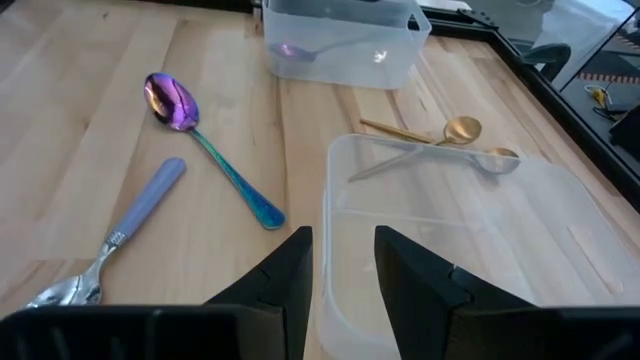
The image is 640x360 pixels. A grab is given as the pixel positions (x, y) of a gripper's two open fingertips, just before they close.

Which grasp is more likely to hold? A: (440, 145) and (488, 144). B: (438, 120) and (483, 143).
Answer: B

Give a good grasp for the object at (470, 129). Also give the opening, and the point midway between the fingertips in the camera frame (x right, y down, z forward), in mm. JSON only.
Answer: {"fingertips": [[436, 123], [482, 148]], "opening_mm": 59, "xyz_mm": [166, -54, 380]}

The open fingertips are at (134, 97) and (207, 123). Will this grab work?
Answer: Yes

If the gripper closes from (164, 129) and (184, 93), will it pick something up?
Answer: Yes

